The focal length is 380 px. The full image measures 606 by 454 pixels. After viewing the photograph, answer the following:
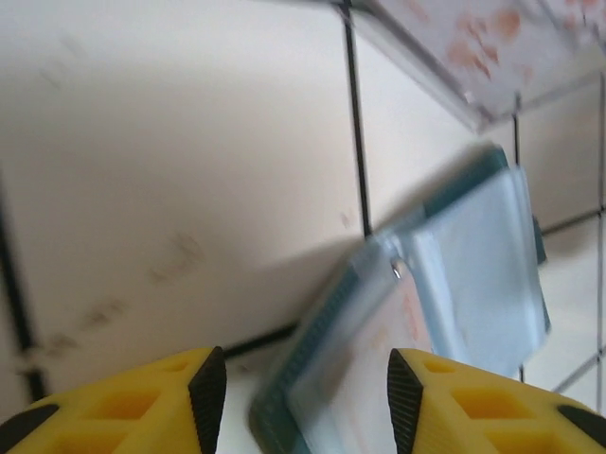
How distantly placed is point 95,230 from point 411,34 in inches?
4.89

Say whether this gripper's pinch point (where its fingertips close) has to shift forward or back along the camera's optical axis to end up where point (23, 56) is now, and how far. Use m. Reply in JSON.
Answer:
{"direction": "back", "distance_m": 0.017}

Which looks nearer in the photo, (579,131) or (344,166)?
(344,166)

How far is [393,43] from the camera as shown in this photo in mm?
132

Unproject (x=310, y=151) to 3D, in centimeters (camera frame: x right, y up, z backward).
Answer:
(0.3, 2.4, -11.7)

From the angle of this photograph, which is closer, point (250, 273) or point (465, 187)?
point (250, 273)

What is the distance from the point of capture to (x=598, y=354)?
254mm

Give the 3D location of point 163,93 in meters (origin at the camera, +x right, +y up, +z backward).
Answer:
(-0.034, 0.034, -0.092)

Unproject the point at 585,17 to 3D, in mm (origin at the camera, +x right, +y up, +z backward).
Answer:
(92, 68, -120)

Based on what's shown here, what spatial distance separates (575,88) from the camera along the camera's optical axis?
0.209 m

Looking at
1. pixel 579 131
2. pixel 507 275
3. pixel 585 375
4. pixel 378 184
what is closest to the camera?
pixel 378 184

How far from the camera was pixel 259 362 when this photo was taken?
0.369 ft

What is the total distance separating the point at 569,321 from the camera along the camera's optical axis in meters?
0.225

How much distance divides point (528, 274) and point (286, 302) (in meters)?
0.120

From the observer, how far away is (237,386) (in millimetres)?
109

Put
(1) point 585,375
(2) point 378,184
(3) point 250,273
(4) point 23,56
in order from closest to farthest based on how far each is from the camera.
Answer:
1. (4) point 23,56
2. (3) point 250,273
3. (2) point 378,184
4. (1) point 585,375

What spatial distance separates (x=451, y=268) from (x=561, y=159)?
12.2 cm

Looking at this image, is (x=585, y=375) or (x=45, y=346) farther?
(x=585, y=375)

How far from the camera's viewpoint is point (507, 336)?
0.166 meters

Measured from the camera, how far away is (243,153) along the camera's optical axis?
10.5cm

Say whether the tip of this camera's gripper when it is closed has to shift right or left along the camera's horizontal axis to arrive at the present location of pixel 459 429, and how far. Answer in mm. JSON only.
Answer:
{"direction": "right", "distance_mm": 23}

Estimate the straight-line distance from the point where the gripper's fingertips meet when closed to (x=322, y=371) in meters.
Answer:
0.018

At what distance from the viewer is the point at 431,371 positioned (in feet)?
0.252

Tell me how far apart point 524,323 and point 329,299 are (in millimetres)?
113

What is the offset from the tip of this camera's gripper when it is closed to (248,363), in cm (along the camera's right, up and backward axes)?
(-1.7, -0.6, -1.7)

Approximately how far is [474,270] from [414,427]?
3.54 inches
